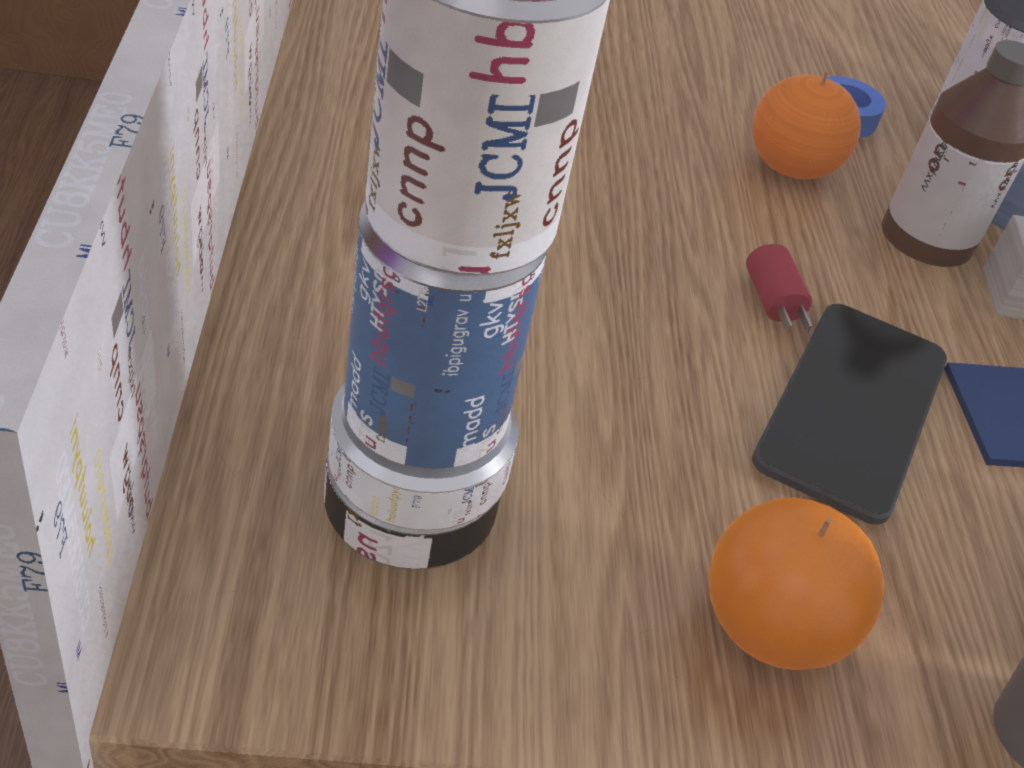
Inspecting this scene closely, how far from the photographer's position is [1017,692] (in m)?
0.536

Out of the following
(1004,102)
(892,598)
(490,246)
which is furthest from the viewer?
(1004,102)

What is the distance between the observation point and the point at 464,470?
52.4cm

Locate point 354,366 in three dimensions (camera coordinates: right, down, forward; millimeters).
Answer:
(-65, -7, 500)

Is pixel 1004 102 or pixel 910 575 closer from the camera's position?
pixel 910 575

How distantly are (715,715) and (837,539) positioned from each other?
0.096m

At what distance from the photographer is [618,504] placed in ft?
2.022

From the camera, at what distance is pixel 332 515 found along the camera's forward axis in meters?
0.569

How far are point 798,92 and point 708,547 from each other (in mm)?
360

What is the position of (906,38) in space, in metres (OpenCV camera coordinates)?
(0.339, -0.297, 1.037)

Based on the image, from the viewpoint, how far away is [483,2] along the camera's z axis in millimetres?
366

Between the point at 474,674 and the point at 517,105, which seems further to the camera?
the point at 474,674

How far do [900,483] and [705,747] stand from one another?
20.2cm

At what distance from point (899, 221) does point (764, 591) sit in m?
0.379

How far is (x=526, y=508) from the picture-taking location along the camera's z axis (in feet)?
1.985

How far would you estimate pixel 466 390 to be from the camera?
0.484m

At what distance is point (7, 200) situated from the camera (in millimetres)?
1854
